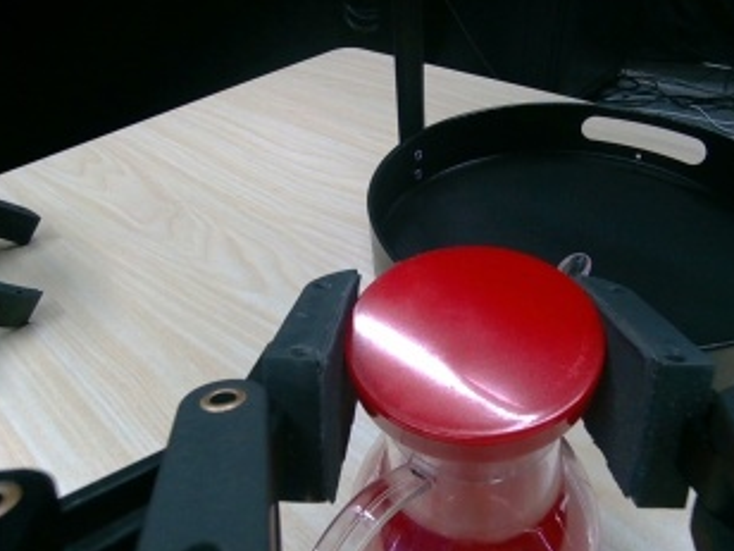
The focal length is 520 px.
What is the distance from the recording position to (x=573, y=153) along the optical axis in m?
0.40

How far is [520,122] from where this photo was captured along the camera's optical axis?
388 millimetres

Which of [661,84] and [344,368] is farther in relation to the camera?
[661,84]

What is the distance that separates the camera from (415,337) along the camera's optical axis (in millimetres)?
82

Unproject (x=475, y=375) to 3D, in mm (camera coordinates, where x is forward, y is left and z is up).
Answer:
(75, -16, -15)

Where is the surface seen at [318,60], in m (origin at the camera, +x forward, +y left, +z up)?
(0.626, 0.056, 0.256)

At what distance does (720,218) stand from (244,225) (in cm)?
31.8

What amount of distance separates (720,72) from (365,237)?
2200 mm

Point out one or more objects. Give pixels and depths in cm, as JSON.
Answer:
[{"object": "red-lidded jar", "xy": [475, 339], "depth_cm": 8.0}]

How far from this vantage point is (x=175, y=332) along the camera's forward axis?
0.952 ft

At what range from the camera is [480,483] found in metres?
0.08

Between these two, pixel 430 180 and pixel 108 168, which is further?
pixel 108 168

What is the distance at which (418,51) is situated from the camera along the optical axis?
12.53 inches

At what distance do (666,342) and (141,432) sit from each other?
231mm

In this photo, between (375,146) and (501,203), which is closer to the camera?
(501,203)

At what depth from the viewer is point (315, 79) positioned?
0.57 metres

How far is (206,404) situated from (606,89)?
228.9 centimetres

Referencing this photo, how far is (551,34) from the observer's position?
1.52 m
